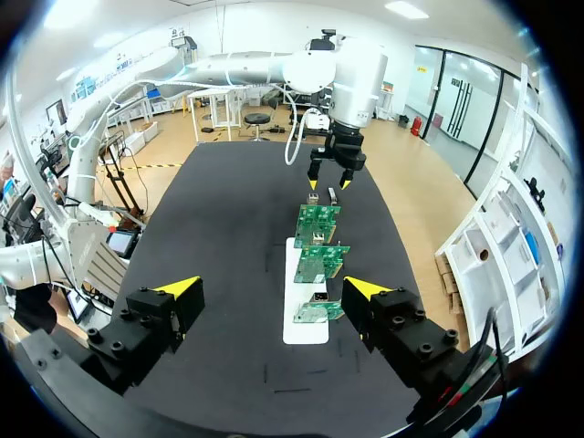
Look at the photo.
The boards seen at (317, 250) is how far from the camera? 25.5 centimetres.
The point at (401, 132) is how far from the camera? 314.7 centimetres.
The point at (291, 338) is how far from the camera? 27.9 centimetres.
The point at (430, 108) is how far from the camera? 281.2 centimetres.
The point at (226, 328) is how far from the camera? 28.6 centimetres.
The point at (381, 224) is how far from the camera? 47.0 centimetres.
